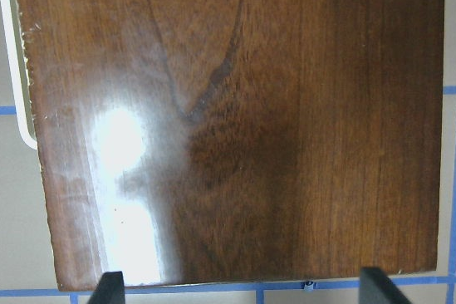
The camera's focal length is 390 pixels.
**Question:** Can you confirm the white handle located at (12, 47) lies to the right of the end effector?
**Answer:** No

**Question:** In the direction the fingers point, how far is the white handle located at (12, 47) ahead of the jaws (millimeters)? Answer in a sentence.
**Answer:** Looking down the gripper's axis, the fingertips are behind the white handle located at (12, 47) by 147 mm.

